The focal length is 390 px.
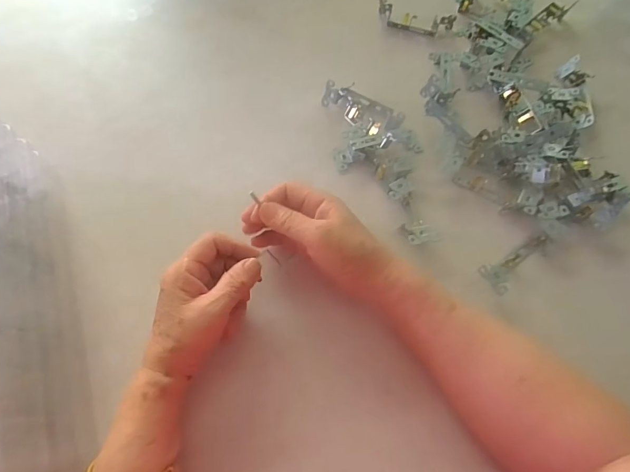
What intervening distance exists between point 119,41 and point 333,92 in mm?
327

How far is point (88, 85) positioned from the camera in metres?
0.517

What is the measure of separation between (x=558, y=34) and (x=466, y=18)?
12.4 centimetres

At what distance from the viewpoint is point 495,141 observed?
1.507ft

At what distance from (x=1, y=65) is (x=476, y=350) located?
2.267ft

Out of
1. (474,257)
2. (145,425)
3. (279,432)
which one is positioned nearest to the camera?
(145,425)

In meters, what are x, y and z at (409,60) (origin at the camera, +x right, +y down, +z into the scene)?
(0.125, -0.237, 0.535)

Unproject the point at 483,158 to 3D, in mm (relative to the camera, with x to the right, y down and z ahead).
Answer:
(190, -88, 459)

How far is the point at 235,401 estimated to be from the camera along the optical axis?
361 mm

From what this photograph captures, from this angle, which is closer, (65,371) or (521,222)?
(65,371)

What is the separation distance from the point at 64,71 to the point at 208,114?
0.226 meters

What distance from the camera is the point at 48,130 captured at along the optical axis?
475 millimetres

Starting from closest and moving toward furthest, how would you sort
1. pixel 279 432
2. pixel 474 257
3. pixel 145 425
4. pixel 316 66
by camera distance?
pixel 145 425
pixel 279 432
pixel 474 257
pixel 316 66

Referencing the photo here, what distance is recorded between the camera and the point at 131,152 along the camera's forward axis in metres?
0.477

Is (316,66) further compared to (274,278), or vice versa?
(316,66)

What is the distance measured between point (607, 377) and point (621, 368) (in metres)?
0.018

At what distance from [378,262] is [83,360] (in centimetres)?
30.5

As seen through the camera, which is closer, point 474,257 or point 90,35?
point 474,257

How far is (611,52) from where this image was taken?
0.555 meters

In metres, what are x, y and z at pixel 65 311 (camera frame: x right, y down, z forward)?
(-0.254, 0.077, 0.388)

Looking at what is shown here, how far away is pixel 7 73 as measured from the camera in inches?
20.39

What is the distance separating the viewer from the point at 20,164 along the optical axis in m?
0.390

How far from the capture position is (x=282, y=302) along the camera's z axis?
0.384 m
